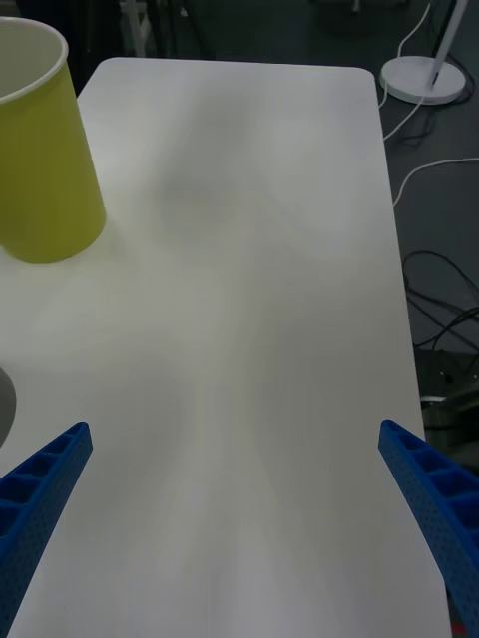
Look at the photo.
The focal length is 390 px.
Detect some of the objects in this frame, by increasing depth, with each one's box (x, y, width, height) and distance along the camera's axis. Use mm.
1. yellow-green paper cup: [0, 18, 105, 245], 486 mm
2. black cable: [183, 0, 33, 60], 1282 mm
3. black cable: [404, 276, 60, 39], 1388 mm
4. black cable: [146, 0, 20, 57], 1449 mm
5. black cable: [396, 0, 80, 149], 1919 mm
6. white lamp stand: [380, 0, 88, 105], 2123 mm

